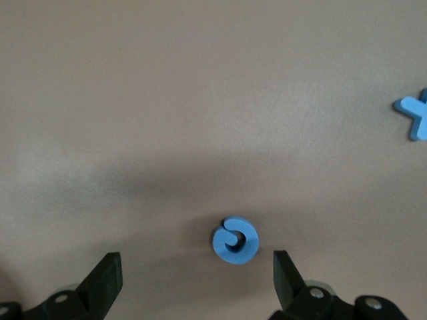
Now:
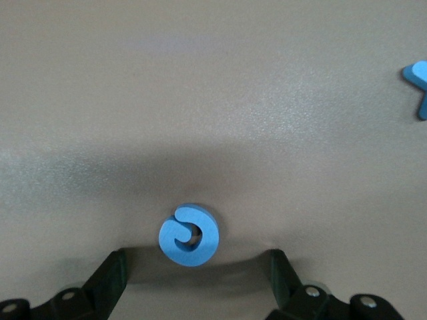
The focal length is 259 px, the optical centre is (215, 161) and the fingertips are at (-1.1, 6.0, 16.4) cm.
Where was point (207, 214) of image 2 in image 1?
[249, 223]
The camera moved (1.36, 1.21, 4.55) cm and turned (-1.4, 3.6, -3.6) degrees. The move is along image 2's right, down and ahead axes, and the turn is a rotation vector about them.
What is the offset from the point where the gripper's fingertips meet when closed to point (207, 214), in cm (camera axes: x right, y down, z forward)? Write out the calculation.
In image 1: (249, 223)
Lens distortion: small
Corrected for the turn = (249, 223) rotated by (1.4, -3.6, 3.6) degrees = (229, 217)
Disparity in x = 229 - 207 = 22 px
Pixels from centre = 229 - 215 = 14 px
Depth = (focal length × move right - pixels from centre × move ahead) / disparity = (259 × 1.36 - 14 × 4.55) / 22 = (352.24 - 63.7) / 22 = 288.54 / 22 = 13.1 cm
Right of the camera = (x - centre x) × depth / focal length = (207 - 215) × 13.1 / 259 = -0.4 cm
Down from the camera = (y - centre y) × depth / focal length = (214 - 161) × 13.1 / 259 = 2.7 cm
From the fingertips = (right, down, depth) - fingertips = (-0.4, 2.7, 13.1) - (-1.1, 6.0, 16.4) = (0.7, -3.3, -3.3) cm
Is that point where the fingertips would close? no
